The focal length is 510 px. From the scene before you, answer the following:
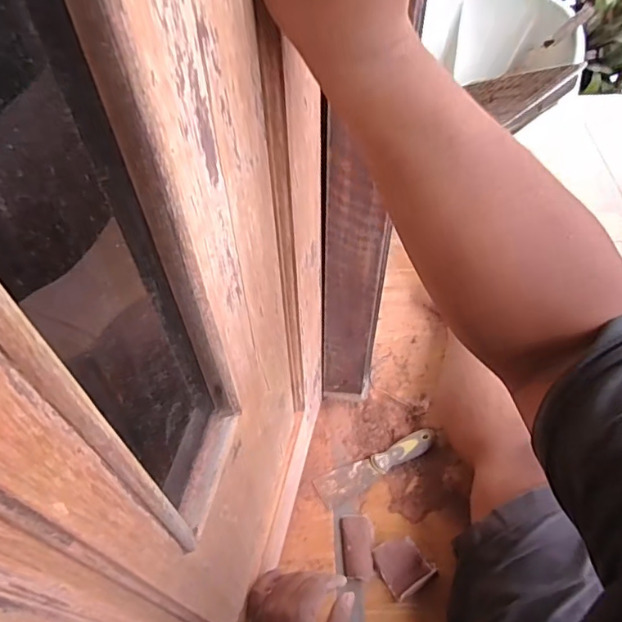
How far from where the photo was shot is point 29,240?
14.6 cm

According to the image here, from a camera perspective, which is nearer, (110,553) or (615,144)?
(110,553)

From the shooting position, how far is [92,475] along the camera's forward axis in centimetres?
17.5

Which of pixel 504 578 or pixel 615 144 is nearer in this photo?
pixel 504 578

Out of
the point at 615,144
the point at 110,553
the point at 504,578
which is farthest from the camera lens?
the point at 615,144

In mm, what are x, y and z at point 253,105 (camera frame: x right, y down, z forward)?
(-32, -108, 287)

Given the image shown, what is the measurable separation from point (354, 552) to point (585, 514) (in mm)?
450

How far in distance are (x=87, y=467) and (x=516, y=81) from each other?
3.563ft

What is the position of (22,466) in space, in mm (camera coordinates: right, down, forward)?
(-82, 45, 137)

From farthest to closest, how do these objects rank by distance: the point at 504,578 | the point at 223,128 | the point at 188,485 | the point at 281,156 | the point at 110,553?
1. the point at 504,578
2. the point at 281,156
3. the point at 188,485
4. the point at 223,128
5. the point at 110,553

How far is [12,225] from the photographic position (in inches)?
5.48

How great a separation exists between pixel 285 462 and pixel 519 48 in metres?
1.13

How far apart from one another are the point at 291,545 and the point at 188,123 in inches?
23.07

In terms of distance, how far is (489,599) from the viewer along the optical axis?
53.3 cm

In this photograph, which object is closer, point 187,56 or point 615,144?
point 187,56

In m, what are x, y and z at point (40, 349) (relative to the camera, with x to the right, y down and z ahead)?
(-0.072, 0.011, 0.132)

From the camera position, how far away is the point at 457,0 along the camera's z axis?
131.0cm

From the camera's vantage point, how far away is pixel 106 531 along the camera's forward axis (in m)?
0.19

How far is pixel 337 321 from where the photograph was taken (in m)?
0.65

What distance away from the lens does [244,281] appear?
322mm

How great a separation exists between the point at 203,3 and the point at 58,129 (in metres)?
0.10

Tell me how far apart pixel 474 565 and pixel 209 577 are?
37.3cm

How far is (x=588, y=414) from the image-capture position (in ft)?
0.85
